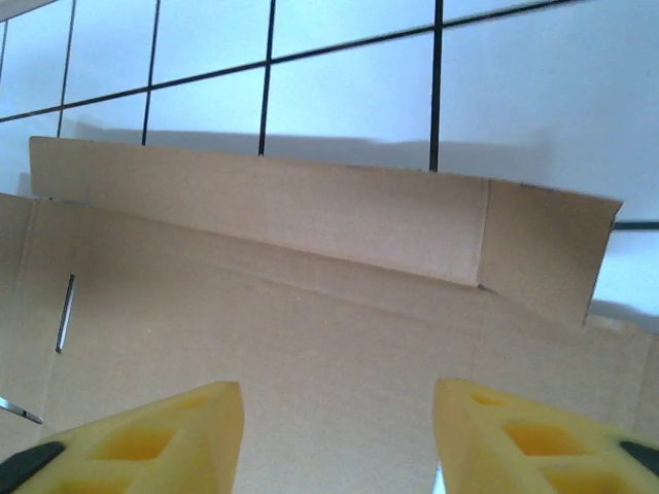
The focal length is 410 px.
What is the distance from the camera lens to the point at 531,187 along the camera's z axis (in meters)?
0.167

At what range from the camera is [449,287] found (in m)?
0.185

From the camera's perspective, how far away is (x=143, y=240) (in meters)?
0.271

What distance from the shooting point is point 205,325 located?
24.2 cm

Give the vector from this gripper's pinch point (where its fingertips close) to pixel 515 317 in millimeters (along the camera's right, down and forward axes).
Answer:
(77, -6, 79)

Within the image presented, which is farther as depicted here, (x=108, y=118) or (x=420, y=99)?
(x=108, y=118)

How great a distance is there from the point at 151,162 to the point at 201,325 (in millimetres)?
118

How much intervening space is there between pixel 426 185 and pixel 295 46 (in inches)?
4.60

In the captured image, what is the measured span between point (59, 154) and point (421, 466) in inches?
13.39

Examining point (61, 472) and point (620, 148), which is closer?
point (61, 472)

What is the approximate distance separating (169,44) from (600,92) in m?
0.262

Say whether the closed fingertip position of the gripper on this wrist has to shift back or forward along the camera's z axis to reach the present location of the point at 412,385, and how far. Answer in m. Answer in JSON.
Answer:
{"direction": "forward", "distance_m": 0.094}

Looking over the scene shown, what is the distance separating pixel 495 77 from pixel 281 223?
0.128 metres

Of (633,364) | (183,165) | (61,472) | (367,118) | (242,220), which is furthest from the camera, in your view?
(183,165)

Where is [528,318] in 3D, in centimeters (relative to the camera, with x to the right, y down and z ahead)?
(8.4, 2.8, 17.0)

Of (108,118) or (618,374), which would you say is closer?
(618,374)

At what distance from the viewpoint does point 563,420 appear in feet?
0.226

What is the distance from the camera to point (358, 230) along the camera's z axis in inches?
8.12

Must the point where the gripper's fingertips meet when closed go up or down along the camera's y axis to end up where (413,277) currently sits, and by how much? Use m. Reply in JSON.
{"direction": "up", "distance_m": 0.022}

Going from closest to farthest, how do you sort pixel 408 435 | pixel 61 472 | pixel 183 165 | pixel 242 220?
pixel 61 472 → pixel 408 435 → pixel 242 220 → pixel 183 165

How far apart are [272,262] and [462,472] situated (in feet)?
0.545

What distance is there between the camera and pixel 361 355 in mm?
199

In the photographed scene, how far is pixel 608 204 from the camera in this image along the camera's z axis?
0.496 feet

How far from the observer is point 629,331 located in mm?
154

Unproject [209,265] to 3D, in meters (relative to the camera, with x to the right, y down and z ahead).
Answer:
(-0.072, 0.008, 0.245)

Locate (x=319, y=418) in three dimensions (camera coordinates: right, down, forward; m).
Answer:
(-0.005, 0.084, 0.205)

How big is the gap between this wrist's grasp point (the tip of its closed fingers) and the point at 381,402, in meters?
0.109
